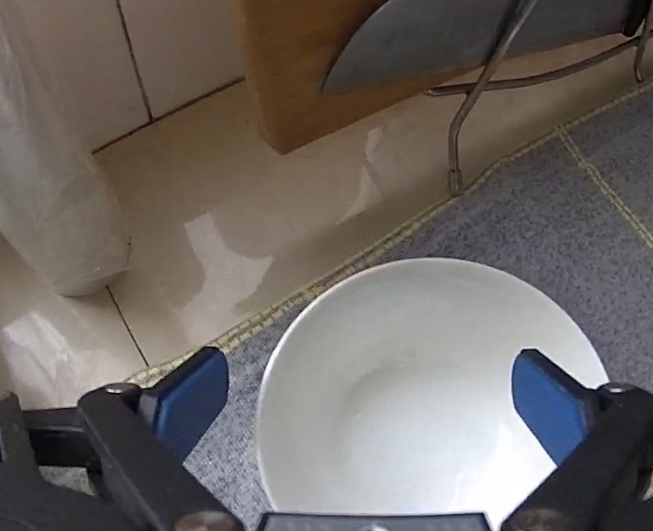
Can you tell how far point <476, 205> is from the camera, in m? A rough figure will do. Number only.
0.25
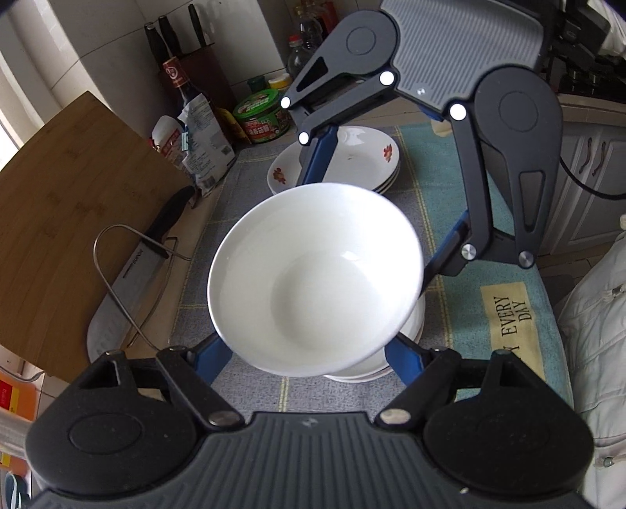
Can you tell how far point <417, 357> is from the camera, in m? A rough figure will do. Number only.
0.11
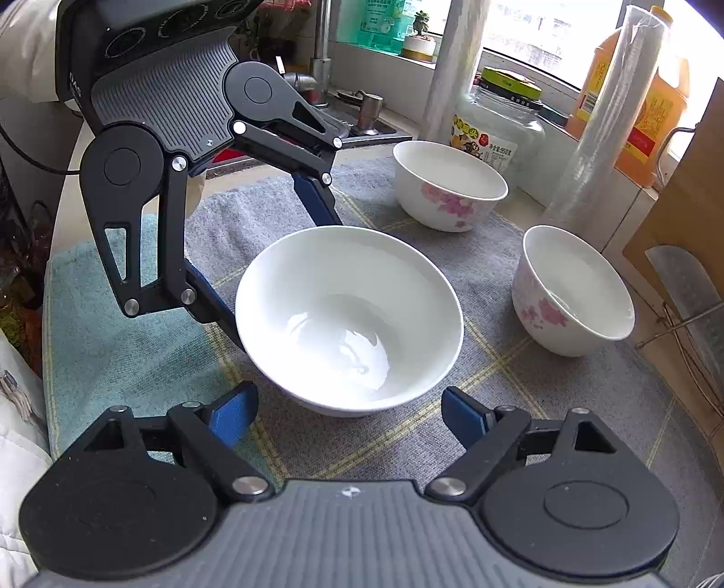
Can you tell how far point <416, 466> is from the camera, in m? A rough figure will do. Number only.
0.16
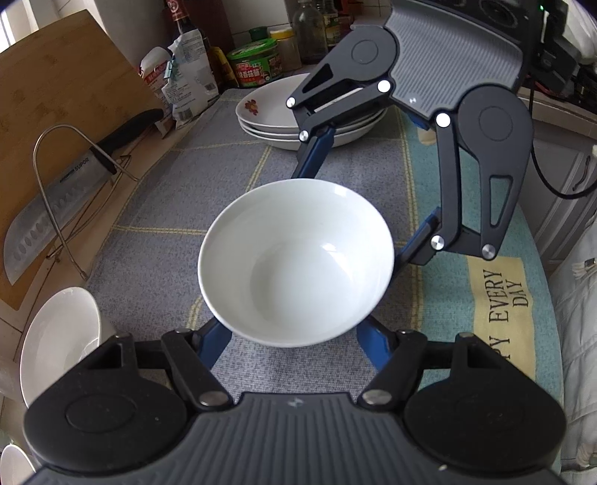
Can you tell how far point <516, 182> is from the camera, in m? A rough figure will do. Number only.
0.10
